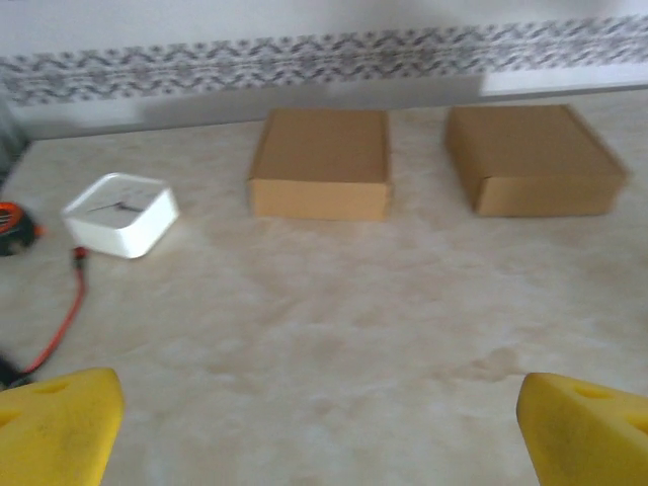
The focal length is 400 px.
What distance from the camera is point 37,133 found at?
60.2cm

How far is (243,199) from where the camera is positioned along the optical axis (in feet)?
1.549

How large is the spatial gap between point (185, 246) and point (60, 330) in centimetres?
13.7

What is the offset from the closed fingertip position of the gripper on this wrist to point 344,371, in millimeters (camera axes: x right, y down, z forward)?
(21, 67, 229)

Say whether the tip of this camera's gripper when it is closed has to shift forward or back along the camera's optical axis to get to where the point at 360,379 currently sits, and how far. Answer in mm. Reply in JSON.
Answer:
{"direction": "forward", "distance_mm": 223}

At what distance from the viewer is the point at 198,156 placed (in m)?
0.538

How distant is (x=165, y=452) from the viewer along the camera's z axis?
0.283 m

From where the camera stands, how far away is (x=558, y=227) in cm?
42.9

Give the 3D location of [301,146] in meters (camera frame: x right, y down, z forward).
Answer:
(-0.018, -0.114, 0.455)

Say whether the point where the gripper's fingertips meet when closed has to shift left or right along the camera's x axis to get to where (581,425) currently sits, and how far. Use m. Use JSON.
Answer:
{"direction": "right", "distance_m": 0.048}

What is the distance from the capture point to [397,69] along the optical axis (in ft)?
1.965

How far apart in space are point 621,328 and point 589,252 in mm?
90

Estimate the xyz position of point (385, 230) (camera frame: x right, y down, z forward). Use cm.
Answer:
(7.4, -1.7, 43.2)

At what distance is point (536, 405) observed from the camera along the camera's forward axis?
0.087 metres

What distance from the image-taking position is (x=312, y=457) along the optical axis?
10.96 inches

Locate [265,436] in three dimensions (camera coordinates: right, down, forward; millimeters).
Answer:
(-37, 139, 288)

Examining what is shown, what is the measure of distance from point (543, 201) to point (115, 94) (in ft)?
1.922

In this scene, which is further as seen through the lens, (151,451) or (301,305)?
(301,305)

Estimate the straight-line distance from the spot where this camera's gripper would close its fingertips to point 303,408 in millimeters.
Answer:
227

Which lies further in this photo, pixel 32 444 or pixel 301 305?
pixel 301 305

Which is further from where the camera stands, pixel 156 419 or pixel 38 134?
pixel 38 134

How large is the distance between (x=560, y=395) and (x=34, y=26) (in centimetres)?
67.3

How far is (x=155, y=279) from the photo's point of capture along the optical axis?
0.392m

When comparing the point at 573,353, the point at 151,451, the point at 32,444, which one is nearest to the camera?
the point at 32,444

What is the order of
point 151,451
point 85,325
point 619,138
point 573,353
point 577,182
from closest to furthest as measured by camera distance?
1. point 151,451
2. point 573,353
3. point 85,325
4. point 577,182
5. point 619,138

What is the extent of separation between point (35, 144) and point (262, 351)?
49.3 cm

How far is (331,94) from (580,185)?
1.203ft
